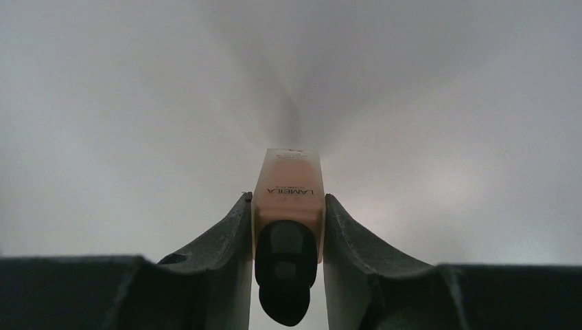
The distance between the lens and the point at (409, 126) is 7.2 inches.
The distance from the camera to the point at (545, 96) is 6.3 inches.
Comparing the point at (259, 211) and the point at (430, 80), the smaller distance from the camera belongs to the point at (259, 211).
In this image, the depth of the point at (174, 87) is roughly 8.3 inches.
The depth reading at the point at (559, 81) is 6.1 inches.
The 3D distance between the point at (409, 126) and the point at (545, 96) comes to 2.8 inches.
